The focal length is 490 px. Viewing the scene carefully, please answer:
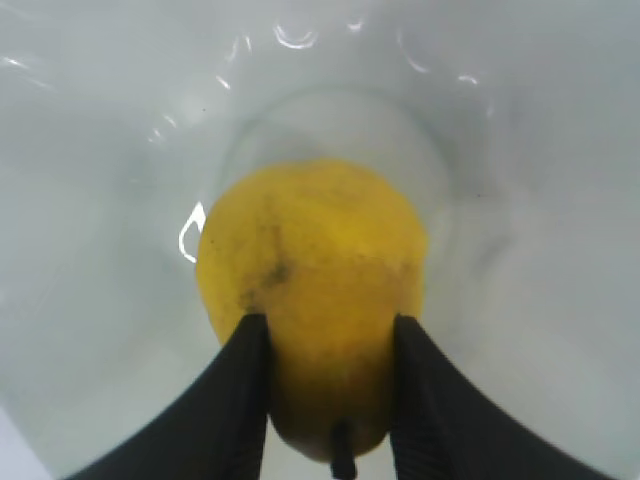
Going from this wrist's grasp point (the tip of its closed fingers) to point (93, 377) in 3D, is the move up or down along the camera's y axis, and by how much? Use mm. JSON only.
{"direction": "down", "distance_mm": 26}

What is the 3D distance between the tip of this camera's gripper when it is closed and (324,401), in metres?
0.02

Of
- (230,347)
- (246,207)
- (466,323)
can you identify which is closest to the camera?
(230,347)

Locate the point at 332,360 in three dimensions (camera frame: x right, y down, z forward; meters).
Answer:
(0.002, 0.027, 0.098)

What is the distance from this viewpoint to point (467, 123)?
178 millimetres

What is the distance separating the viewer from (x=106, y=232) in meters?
0.16

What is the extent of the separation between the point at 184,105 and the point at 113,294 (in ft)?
0.23

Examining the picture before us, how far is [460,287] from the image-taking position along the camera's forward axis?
0.597 ft

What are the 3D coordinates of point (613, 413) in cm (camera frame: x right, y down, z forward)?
(10.9, 7.1, 18.5)

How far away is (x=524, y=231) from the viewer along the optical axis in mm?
177

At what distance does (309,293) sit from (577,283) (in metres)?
0.12

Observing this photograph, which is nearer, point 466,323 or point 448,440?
point 448,440

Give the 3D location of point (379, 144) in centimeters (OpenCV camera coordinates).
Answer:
(2.1, -2.9, 17.8)

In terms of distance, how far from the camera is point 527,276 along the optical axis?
0.595 feet

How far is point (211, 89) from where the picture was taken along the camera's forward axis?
0.17 meters

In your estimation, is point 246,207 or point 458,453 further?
point 246,207

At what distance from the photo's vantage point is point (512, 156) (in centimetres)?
17.6

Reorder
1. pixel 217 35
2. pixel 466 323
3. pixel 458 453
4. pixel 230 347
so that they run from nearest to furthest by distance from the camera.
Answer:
pixel 458 453
pixel 230 347
pixel 217 35
pixel 466 323

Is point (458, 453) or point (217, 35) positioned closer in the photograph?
point (458, 453)

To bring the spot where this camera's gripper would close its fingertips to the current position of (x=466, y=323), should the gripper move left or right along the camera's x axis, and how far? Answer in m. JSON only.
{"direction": "right", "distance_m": 0.052}

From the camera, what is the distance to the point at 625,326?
184 millimetres

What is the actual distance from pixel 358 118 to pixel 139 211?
0.08 meters

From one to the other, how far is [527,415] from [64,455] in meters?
0.18

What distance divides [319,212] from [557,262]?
0.357ft

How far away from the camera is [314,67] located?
17.4 centimetres

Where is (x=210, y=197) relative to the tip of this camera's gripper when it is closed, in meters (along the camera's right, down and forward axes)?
(-0.042, -0.041, 0.058)
